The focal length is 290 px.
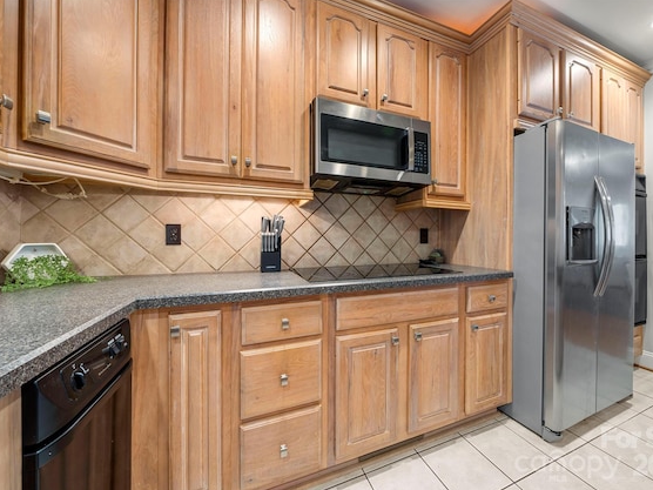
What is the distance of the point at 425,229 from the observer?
7.51ft

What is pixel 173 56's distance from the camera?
1.39m

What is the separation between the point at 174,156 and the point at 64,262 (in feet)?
2.19

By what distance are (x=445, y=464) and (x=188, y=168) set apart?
1938 millimetres

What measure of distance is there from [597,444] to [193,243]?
253 cm

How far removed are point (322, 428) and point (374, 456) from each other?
428mm

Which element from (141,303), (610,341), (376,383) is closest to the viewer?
(141,303)

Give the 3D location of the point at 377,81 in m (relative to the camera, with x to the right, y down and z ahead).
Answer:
(0.32, -0.98, 1.74)

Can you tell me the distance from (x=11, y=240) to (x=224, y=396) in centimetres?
115

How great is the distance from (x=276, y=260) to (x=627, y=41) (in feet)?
10.4

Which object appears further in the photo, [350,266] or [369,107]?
[350,266]

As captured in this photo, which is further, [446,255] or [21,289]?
[446,255]

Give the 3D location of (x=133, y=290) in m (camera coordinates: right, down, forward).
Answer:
(-0.75, 0.18, 1.20)

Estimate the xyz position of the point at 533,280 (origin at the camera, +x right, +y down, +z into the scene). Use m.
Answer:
(1.23, 0.21, 1.64)

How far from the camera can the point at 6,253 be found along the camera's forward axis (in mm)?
1345

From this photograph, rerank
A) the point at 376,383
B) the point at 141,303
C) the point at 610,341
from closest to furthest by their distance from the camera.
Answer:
the point at 141,303 → the point at 376,383 → the point at 610,341

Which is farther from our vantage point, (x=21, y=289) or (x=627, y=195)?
(x=627, y=195)

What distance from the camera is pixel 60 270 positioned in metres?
1.35

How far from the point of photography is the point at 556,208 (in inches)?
59.7

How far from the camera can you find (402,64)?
1.79 m

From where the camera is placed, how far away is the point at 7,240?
1346 mm

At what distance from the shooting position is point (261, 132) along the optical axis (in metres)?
1.53

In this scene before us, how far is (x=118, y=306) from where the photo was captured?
0.96 metres
